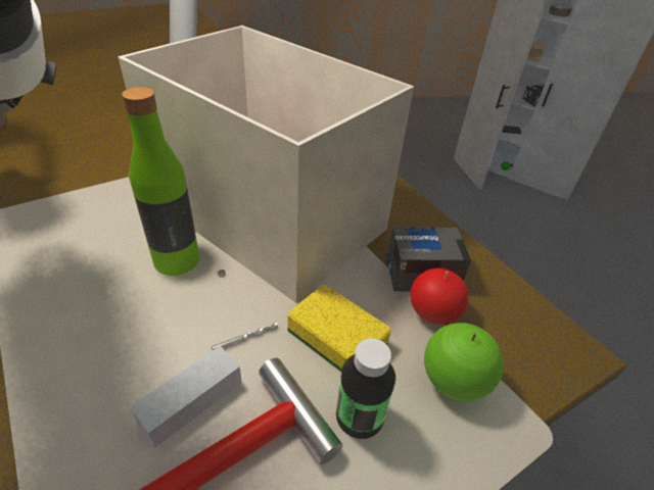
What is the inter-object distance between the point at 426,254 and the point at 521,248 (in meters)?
1.51

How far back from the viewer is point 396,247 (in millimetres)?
564

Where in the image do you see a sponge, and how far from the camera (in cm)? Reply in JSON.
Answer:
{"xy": [333, 326], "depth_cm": 49.3}

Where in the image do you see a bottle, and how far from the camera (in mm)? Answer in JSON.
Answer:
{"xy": [159, 188], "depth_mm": 491}

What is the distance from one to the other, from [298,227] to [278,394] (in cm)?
17.1

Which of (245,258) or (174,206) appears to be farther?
(245,258)

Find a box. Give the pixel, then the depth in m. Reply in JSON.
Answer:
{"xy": [424, 253], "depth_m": 0.552}

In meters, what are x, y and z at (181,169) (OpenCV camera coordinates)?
(-0.166, -0.085, 0.509)

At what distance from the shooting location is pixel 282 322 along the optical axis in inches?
21.01

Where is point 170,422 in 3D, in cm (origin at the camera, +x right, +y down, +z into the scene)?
(-14.5, 16.3, 41.2)

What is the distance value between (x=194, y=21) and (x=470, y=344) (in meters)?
0.73

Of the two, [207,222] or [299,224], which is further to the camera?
[207,222]

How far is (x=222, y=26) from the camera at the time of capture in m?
2.49

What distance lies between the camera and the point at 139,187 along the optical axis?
1.609 ft

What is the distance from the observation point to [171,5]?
0.79 meters

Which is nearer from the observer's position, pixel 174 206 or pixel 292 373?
pixel 292 373

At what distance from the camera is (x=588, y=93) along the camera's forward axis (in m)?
1.89

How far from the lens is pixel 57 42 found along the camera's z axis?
1.18 meters

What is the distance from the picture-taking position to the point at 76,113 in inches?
35.17

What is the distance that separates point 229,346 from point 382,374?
19.8 cm
